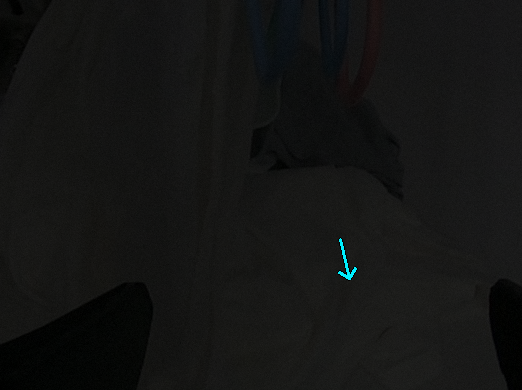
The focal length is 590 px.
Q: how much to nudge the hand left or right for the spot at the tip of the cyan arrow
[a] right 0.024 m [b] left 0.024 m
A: a
